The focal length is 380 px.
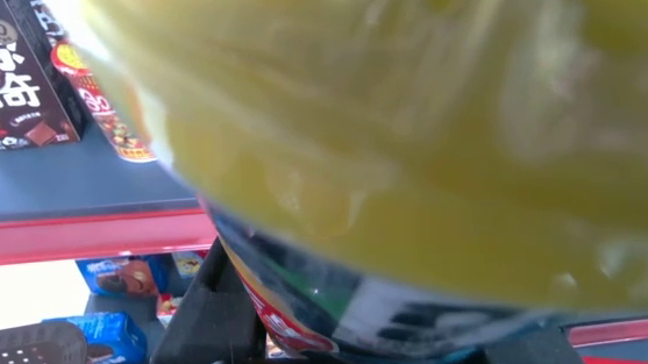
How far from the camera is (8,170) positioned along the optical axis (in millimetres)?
351

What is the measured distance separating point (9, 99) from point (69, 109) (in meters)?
0.047

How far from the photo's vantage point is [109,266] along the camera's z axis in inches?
27.61

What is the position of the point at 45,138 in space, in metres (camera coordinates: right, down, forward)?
(-0.281, -0.043, 0.371)

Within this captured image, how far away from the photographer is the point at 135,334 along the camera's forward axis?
60.4 cm

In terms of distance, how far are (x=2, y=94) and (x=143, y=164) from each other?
0.440 feet

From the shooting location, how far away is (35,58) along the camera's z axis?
32.2cm

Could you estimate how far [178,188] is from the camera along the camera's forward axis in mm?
344

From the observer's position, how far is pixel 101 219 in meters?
0.322

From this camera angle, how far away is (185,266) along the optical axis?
0.695 m

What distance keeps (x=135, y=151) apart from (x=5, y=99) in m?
0.124

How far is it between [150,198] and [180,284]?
42.8 cm

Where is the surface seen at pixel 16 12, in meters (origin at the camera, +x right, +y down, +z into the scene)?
(-0.251, -0.139, 0.303)

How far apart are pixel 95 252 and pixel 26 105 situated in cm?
15.5

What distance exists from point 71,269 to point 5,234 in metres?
0.474

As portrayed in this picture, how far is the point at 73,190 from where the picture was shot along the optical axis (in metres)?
0.337

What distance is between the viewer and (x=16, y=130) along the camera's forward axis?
35.7cm

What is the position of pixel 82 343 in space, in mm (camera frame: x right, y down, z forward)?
(-214, 143, 319)
